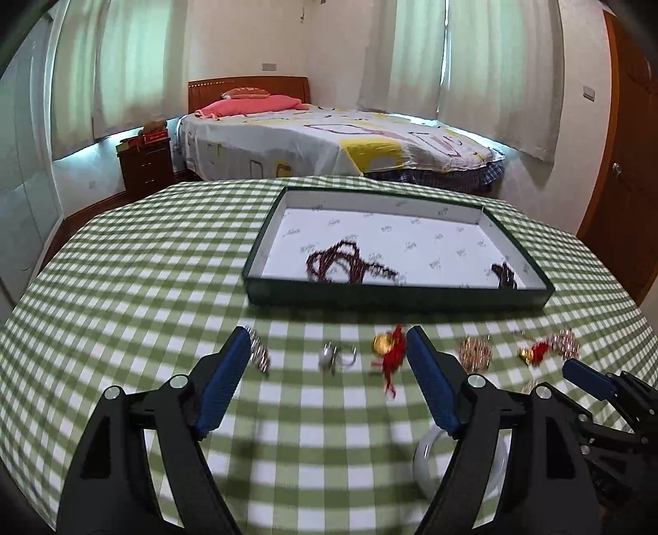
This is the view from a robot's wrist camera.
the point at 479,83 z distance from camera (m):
1.128
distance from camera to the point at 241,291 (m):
0.234
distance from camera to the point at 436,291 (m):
0.201
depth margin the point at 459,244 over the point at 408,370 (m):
0.150
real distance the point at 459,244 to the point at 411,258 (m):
0.097
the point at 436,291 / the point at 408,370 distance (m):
0.071
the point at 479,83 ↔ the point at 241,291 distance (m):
1.870
